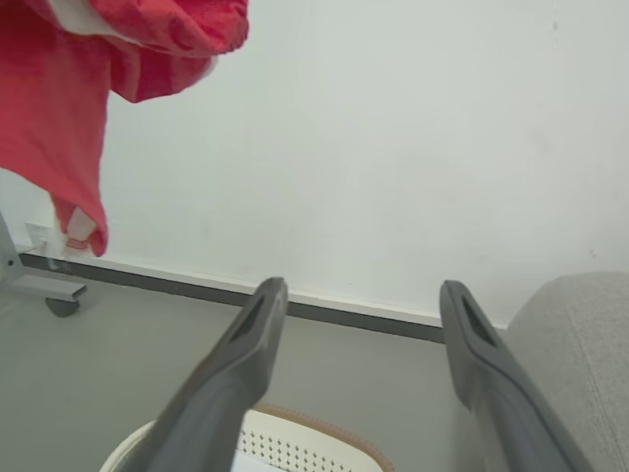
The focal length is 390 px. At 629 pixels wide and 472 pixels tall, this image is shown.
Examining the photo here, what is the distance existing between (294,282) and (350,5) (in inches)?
20.77

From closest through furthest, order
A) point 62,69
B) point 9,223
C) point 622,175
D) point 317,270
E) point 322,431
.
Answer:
1. point 62,69
2. point 322,431
3. point 622,175
4. point 317,270
5. point 9,223

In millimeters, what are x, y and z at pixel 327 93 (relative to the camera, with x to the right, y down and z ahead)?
(21, -239, 670)

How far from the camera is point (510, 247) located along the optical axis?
66.2 cm

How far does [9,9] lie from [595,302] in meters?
0.485

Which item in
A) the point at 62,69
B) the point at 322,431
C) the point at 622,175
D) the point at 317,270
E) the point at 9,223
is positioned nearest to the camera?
the point at 62,69

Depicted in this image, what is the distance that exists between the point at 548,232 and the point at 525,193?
0.280 feet

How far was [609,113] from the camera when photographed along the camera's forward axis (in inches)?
20.85

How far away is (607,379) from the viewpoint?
0.272m

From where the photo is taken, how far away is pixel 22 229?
41.37 inches

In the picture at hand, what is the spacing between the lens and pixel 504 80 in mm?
566

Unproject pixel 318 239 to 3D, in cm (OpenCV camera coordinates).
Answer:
(0.7, 0.7, 79.2)

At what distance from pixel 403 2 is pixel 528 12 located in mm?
180

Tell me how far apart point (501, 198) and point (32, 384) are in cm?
90.8

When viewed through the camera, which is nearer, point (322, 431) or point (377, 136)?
point (322, 431)

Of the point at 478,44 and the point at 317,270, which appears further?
the point at 317,270

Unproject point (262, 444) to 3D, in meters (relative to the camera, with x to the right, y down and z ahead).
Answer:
(-0.071, 0.279, 0.506)

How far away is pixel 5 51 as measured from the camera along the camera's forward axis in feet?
0.624

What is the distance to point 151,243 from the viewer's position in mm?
947

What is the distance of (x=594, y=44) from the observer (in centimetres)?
50.6

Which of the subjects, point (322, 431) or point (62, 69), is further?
point (322, 431)

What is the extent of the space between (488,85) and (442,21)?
11.6 centimetres

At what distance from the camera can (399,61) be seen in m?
0.611
